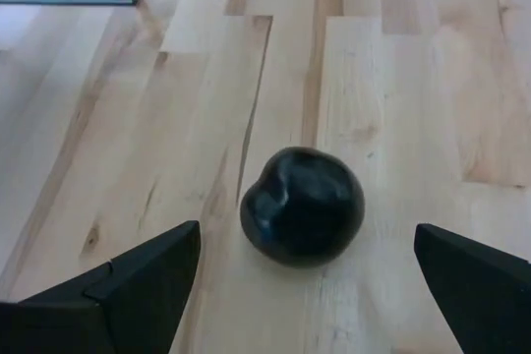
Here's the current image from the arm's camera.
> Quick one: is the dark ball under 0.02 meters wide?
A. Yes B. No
B
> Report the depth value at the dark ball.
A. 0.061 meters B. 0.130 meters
B
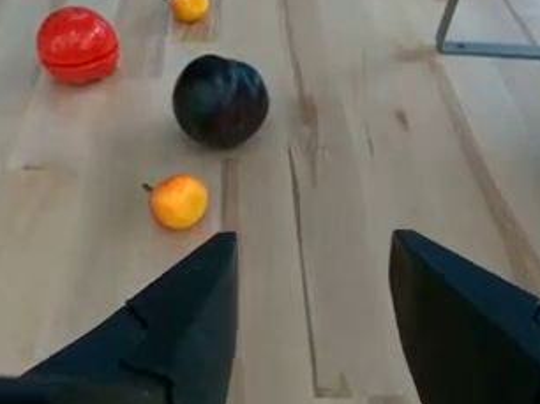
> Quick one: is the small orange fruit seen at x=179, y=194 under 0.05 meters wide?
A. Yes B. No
A
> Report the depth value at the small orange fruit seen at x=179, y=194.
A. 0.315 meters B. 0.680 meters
A
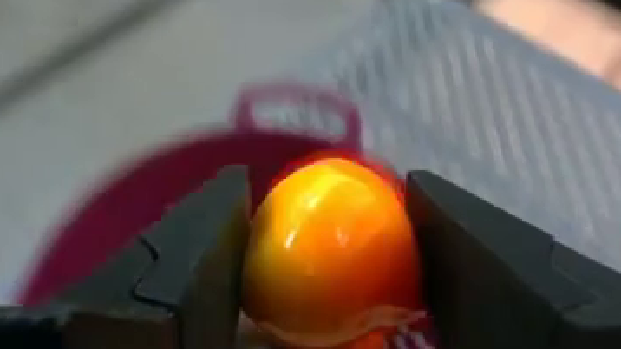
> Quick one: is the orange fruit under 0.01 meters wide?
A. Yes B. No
B
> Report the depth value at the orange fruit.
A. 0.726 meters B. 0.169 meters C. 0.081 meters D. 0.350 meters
C
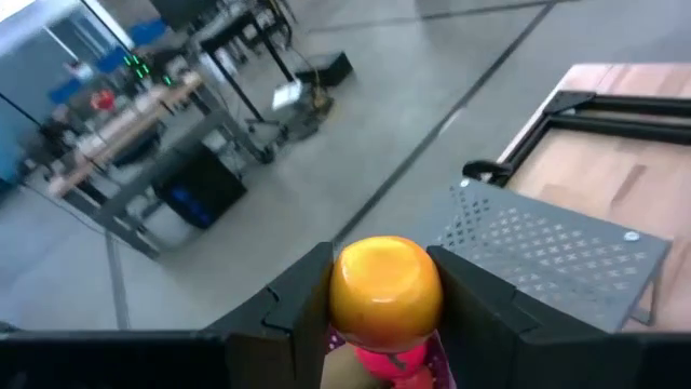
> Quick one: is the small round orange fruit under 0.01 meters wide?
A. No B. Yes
A
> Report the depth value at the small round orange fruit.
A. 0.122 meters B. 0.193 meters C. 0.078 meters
C
